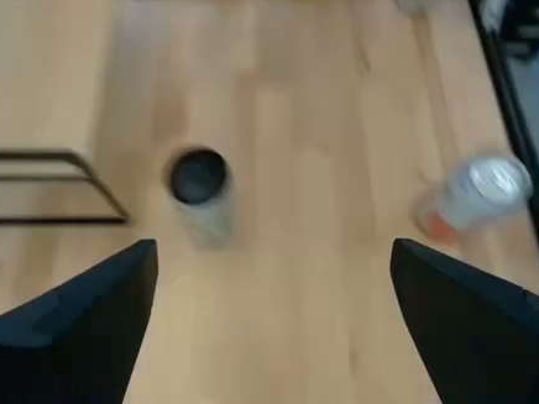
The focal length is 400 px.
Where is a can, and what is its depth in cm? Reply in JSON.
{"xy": [486, 189], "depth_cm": 36.2}
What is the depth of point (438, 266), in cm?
8.5
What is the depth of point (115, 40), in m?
0.583
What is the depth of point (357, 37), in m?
0.581
